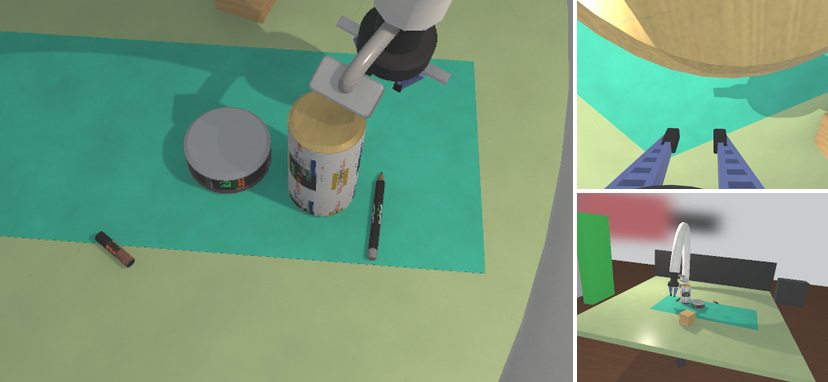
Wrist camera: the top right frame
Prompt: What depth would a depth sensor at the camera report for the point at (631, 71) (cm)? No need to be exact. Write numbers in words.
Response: Fifteen centimetres

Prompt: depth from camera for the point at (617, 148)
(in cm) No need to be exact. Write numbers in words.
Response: Twenty-one centimetres

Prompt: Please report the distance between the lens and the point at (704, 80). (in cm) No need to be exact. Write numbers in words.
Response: Sixteen centimetres

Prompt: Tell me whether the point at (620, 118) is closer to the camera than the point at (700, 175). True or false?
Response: True

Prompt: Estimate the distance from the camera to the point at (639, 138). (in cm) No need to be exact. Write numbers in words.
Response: Twenty centimetres

